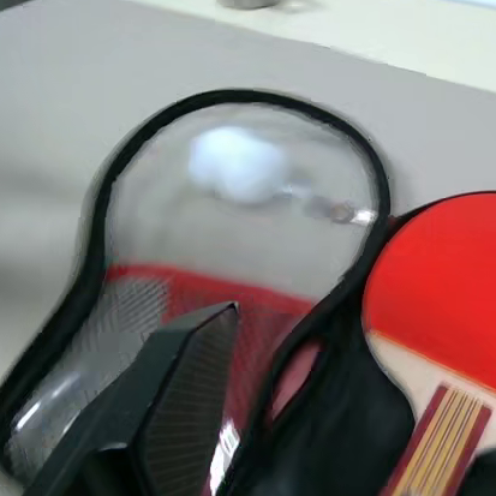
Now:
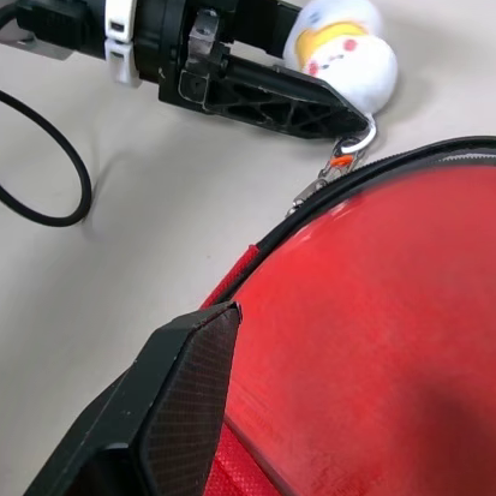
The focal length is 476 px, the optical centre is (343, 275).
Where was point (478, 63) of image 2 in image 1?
[176, 209]
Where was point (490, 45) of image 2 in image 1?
[187, 194]
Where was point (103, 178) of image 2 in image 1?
out of view
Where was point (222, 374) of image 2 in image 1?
on the gripper
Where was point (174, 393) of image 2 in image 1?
on the gripper
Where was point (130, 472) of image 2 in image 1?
on the gripper
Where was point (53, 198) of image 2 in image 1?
out of view
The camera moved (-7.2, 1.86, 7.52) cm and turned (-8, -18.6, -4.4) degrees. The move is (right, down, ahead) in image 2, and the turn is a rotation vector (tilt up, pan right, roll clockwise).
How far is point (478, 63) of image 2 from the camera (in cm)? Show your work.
In image 1: (176, 209)
Lens distortion: small
With the camera's turn undone = (176, 209) rotated by (8, 18.6, 4.4) degrees = (342, 138)
Shift in x = 342 - 478 = -136 px
Pixels from centre = 342 - 343 = -1 px
Depth = (focal length · move right - pixels from centre · move ahead) / shift = (476 · (-7.2) - (-1) · 7.52) / (-136) = (-3427.2 - (-7.52)) / (-136) = -3419.68 / (-136) = 25.1 cm
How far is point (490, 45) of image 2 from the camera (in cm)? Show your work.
In image 1: (187, 194)
Lens distortion: small
With the camera's turn undone = (187, 194) rotated by (8, 18.6, 4.4) degrees = (353, 123)
Shift in x = 353 - 490 = -137 px
Pixels from centre = 353 - 343 = 10 px
Depth = (focal length · move right - pixels from centre · move ahead) / shift = (476 · (-7.2) - 10 · 7.52) / (-137) = (-3427.2 - 75.2) / (-137) = -3502.4 / (-137) = 25.6 cm
